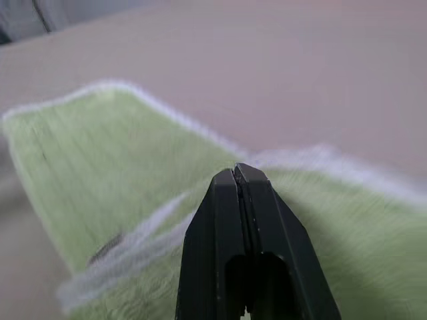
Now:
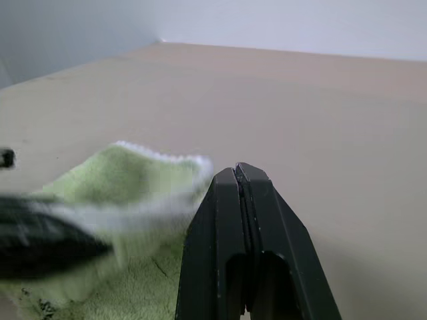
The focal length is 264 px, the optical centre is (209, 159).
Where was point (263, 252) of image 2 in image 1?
on the gripper
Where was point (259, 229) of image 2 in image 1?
on the gripper
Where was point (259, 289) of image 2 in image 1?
on the gripper
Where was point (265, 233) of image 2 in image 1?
on the gripper
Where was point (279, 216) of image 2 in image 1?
on the gripper
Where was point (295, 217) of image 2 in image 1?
on the gripper
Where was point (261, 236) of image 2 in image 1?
on the gripper
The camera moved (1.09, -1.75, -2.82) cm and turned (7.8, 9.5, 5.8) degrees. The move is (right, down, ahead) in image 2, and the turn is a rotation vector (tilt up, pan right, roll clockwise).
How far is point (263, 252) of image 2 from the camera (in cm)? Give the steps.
Match in image 1: it moves with the camera, so can't triangulate
Depth by eye ≈ 5.8 cm
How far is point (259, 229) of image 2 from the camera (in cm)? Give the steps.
Match in image 1: it moves with the camera, so can't triangulate
Depth by eye ≈ 6.2 cm
